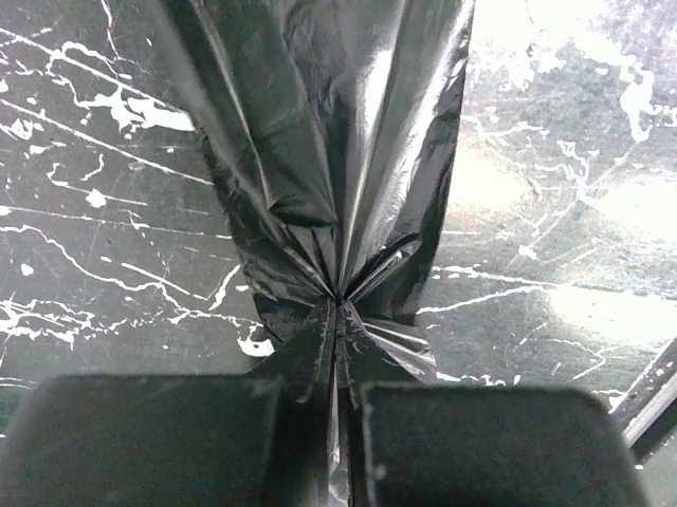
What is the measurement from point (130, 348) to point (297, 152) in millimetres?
124

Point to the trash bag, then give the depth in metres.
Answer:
(328, 137), 0.138 metres

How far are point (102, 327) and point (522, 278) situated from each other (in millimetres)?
185

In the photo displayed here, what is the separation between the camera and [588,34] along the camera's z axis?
0.405 ft

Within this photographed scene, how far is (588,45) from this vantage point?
12.5 cm

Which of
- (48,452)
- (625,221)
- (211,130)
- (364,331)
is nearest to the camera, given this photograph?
(48,452)

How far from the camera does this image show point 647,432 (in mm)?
31

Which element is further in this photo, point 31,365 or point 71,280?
point 31,365

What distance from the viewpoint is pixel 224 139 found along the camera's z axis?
13.9cm

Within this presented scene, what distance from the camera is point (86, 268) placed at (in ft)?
0.544

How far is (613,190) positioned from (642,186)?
0.011 meters

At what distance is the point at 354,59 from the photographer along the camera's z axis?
0.125 metres

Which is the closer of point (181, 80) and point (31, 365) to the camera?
point (181, 80)

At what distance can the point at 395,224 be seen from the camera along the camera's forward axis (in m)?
0.153

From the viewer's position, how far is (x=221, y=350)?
0.192 m

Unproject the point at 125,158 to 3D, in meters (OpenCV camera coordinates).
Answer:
(-0.074, -0.034, 0.142)

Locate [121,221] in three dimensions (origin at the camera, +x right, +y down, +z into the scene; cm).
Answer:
(-8.3, -1.4, 15.5)

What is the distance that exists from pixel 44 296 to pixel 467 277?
7.02 inches
